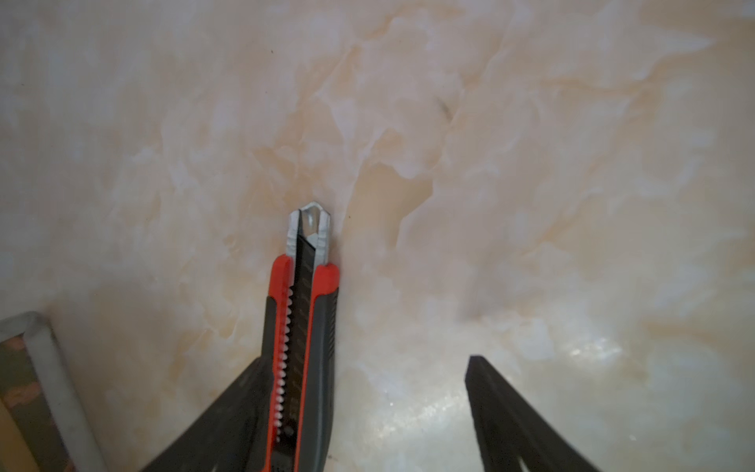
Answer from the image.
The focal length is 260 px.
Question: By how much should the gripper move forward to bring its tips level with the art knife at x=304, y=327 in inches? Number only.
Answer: 0.9

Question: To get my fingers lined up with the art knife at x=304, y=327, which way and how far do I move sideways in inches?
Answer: 1.2 left

